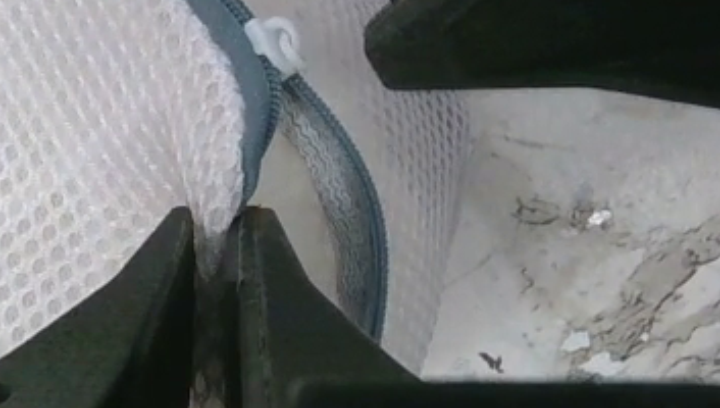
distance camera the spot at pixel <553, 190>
0.278 m
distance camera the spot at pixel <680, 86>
0.113 m
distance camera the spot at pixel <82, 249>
0.149 m
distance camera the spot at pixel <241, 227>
0.131 m
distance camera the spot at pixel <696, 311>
0.284 m
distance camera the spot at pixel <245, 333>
0.091 m
